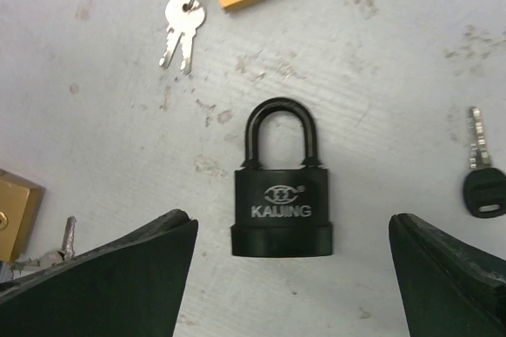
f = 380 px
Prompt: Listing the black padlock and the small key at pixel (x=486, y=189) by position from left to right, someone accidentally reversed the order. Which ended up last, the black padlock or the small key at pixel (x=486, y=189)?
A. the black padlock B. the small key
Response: A. the black padlock

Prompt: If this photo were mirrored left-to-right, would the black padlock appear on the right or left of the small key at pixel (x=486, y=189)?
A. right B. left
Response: A. right

